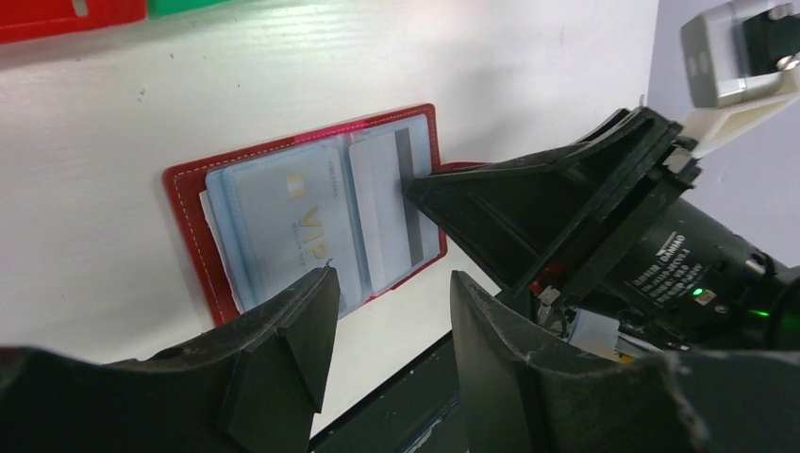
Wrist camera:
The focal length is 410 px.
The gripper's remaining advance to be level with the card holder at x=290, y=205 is 4.5 centimetres.
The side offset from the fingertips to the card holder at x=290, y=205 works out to 4.9 centimetres left.
